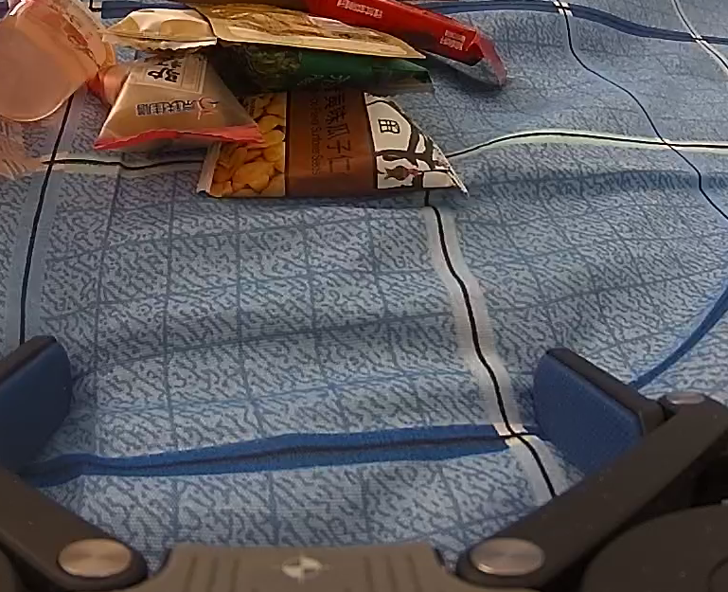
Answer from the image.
How far is the spot at pixel column 122, row 246 from where the picture was taken?
[A] 247mm [B] 76mm [C] 167mm [D] 113mm
[C]
Estimate the distance that separates the spot at pixel column 399, row 379 and the spot at pixel column 425, row 62.
[A] 51mm [B] 91mm [C] 29mm [D] 162mm
[D]
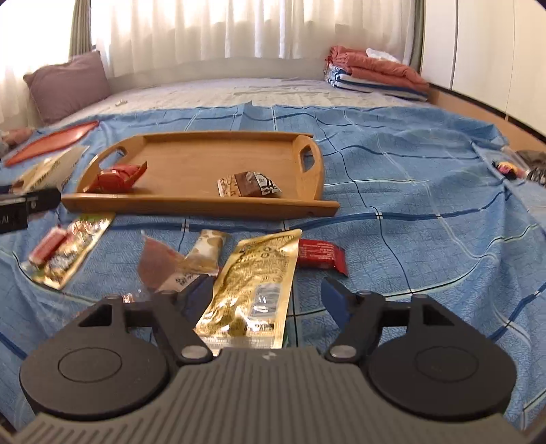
How far is the spot at pixel column 288, row 334 from where the picture was taken?
[A] 96mm [B] 167mm [C] 290mm
[B]
Estimate the distance that separates the spot at pixel column 478, row 235 and the spot at pixel column 217, row 54.
[A] 1638mm [B] 830mm [C] 420mm
[A]
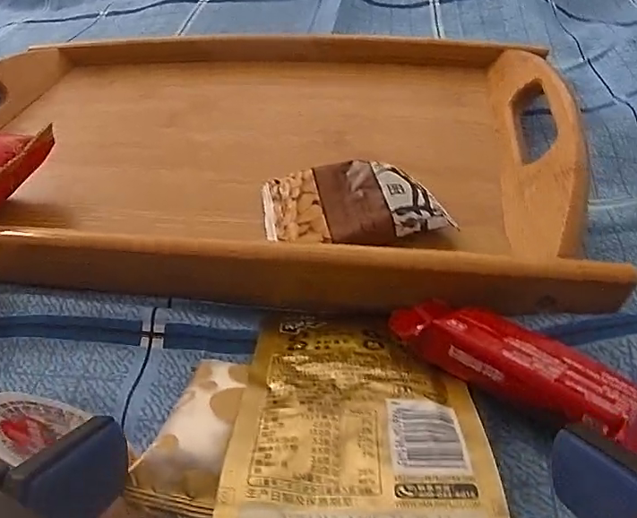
How far is the spot at pixel column 260, row 63 from where the picture was taken?
[A] 272mm [B] 1058mm [C] 673mm [D] 428mm
[D]
Estimate the distance that separates the spot at pixel column 546, row 182 and the spot at pixel column 584, row 202. In millimeters, please.
26mm
